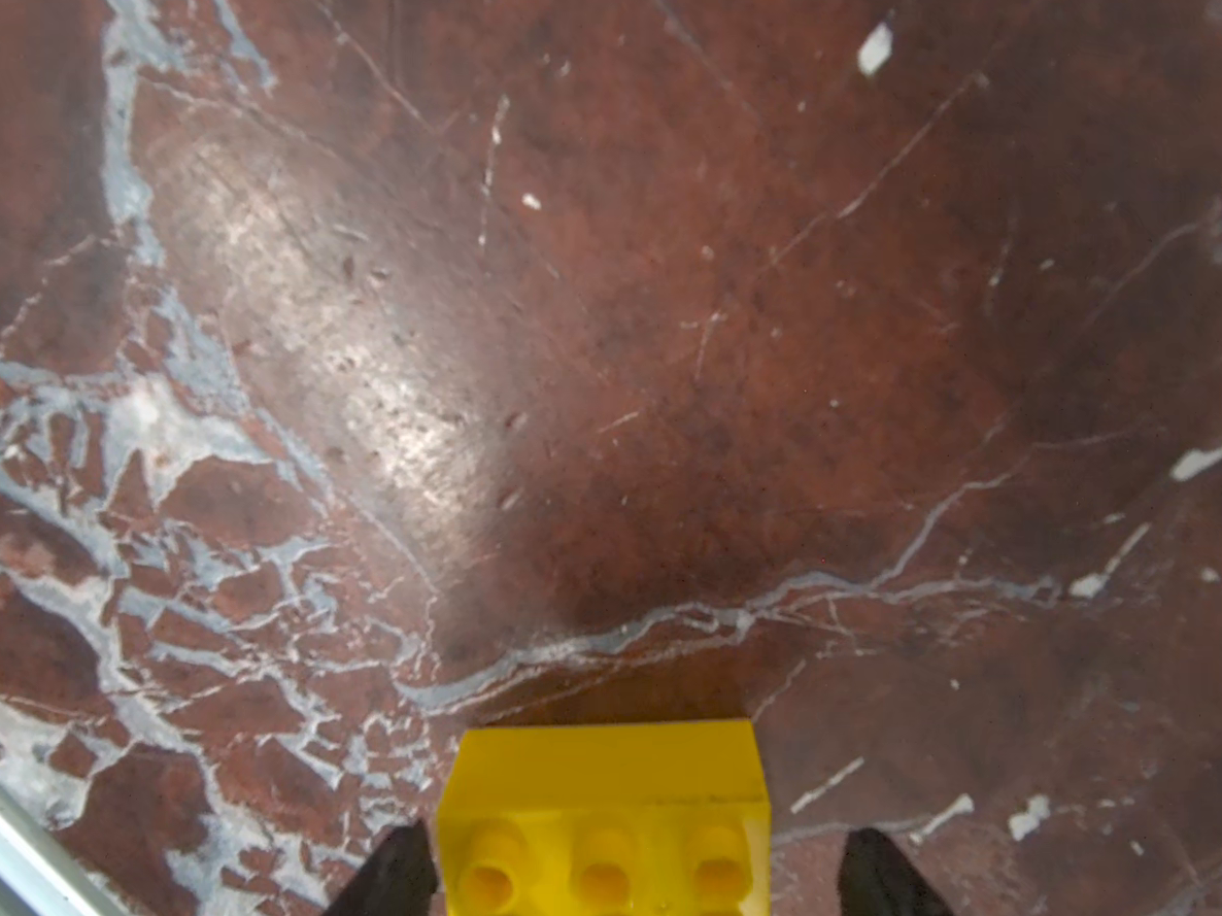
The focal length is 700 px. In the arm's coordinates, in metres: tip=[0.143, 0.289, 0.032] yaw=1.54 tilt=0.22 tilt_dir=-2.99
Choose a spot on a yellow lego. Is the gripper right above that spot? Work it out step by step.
Yellow lego: at (601, 832)
Where the gripper would land: (620, 831)
Offset right in the image ~ -0.003 m
Offset up in the image ~ 0.000 m
Image right, in the arm's axes = (cos(yaw), sin(yaw)) = (cos(1.54), sin(1.54)) = (0.031, 1.000)
Image up, in the arm's axes = (-sin(yaw), cos(yaw)) = (-1.000, 0.031)
Move = offset right * image right + offset up * image up = -0.003 * (0.031, 1.000) + 0.000 * (-1.000, 0.031) = (0.000, -0.003) m
Goal = tip + move = (0.143, 0.289) + (0.000, -0.003) = (0.143, 0.286) m
Length of the move = sqrt(0.000**2 + (-0.003)**2) = 0.003 m
Lined up (within 0.02 m)? 0.003 < 0.02, so yes
